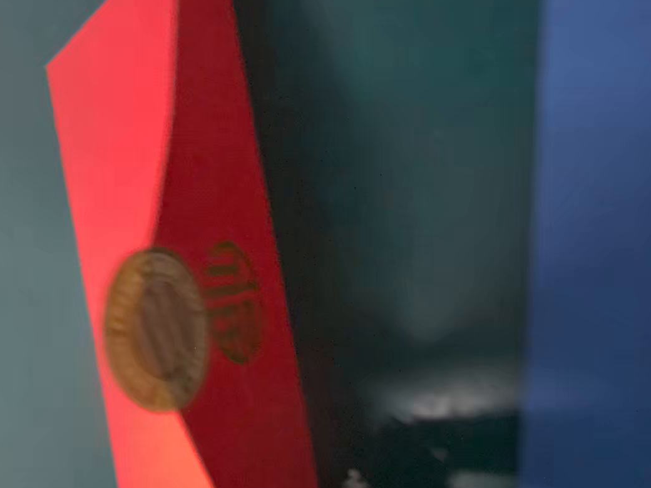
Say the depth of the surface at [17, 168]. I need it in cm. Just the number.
20.1

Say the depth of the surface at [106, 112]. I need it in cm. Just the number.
15.3

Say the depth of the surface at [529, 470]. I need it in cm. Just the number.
8.3

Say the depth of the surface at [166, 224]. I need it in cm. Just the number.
7.5

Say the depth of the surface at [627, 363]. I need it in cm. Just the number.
7.5

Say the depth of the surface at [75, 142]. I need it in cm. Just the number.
16.6

